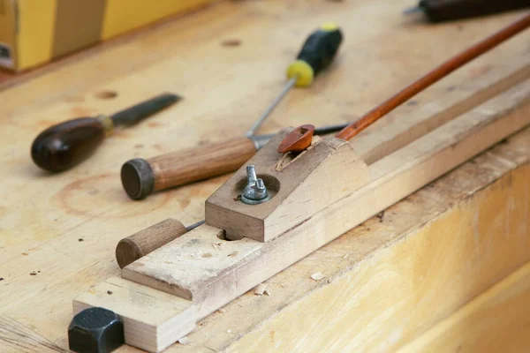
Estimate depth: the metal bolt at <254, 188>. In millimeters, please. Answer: 884 mm from the camera.
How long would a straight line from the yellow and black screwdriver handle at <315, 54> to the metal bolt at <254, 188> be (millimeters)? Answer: Around 362 mm.
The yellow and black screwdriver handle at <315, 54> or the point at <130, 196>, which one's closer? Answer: Looks like the point at <130, 196>.
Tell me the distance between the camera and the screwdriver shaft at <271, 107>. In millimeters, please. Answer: Looks like 1140 mm.
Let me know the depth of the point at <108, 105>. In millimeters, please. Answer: Somewhere near 1170 mm.
